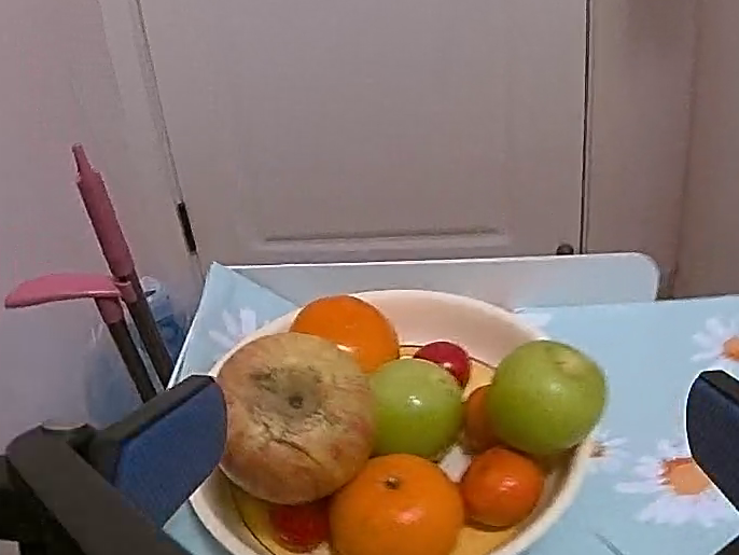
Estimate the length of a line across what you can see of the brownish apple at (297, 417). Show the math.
Actual size ≈ 7.3 cm
Edges: (294, 329), (301, 505)
Size in the image = √((301 − 294)² + (505 − 329)²) = 176 px
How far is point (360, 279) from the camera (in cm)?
47.9
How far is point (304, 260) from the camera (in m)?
1.550
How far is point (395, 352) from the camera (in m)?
0.416
